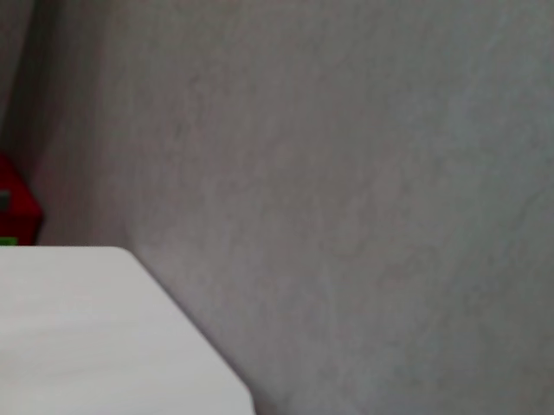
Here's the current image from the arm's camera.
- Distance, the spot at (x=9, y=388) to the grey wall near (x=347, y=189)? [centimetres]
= 44.6
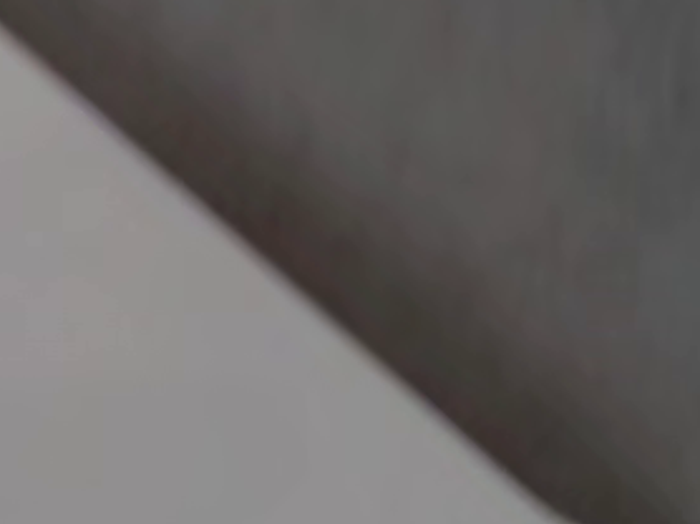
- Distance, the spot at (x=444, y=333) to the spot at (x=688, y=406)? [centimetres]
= 9.4
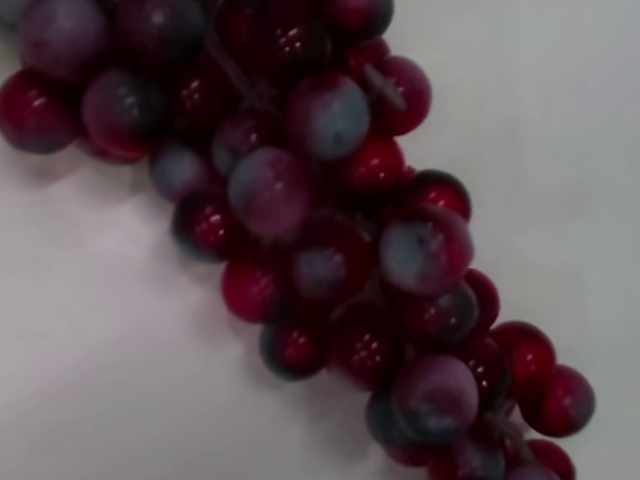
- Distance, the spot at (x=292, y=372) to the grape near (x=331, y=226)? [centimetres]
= 3.6
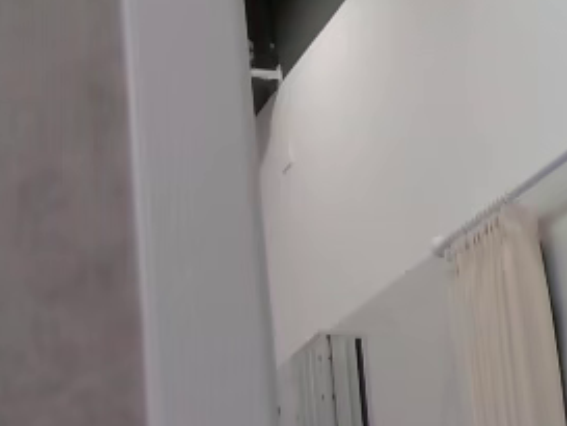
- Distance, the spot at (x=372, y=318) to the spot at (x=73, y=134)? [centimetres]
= 433.8
